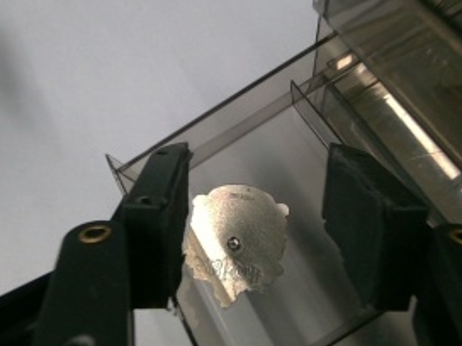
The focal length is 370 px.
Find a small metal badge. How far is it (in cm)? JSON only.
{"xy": [236, 233], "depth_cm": 10.8}
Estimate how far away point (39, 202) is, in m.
0.180
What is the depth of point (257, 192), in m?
0.112
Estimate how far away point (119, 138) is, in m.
0.188
